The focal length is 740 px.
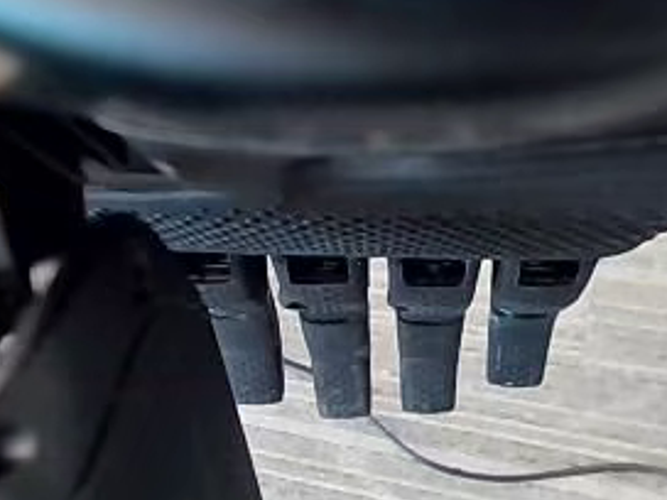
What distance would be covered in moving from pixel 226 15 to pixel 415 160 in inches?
0.83

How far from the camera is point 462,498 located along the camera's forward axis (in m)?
0.614

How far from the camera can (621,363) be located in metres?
0.579

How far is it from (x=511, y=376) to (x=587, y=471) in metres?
0.469

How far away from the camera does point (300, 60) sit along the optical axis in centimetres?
5.6

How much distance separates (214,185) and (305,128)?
0.61 inches

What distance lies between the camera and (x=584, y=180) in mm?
69

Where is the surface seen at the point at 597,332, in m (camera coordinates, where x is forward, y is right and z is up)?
(0.591, 0.220, -0.069)

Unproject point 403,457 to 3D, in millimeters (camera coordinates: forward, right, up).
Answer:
(641, 62, -186)

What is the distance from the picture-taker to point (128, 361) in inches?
2.45

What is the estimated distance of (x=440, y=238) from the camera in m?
0.085

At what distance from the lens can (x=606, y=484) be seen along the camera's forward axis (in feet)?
1.867

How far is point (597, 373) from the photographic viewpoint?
586 mm

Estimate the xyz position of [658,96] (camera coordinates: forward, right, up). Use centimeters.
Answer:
(5.8, 2.6, 1.2)

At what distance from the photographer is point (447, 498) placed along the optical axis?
61.9 centimetres

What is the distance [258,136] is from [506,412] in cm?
59.0

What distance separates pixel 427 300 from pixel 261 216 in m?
0.070

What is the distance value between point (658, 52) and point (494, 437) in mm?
595
